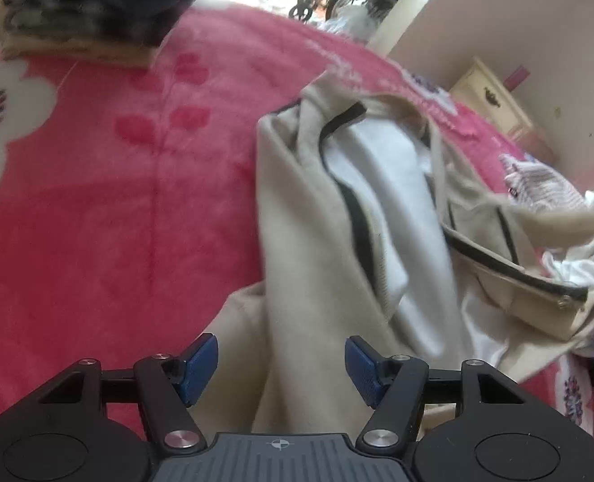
more remote of the beige jacket at pixel (316, 218) and the spot at pixel (442, 68)	spot at pixel (442, 68)
the spot at pixel (319, 116)–the beige jacket at pixel (316, 218) distance (centimeters)	18
the spot at pixel (251, 405) to the spot at pixel (519, 443) dist (centimeters)	18
further back: the spot at pixel (251, 405) or the spot at pixel (390, 106)	spot at pixel (390, 106)
foreground pick, the spot at pixel (317, 275) vs the spot at pixel (319, 116)	spot at pixel (317, 275)
more distant of the spot at pixel (519, 443) / the spot at pixel (41, 148)	spot at pixel (41, 148)
3D dist the spot at pixel (442, 68) to the spot at pixel (317, 275) (centimeters)	175
est. distance the spot at pixel (41, 148) to the spot at pixel (390, 106) (centimeters)	46
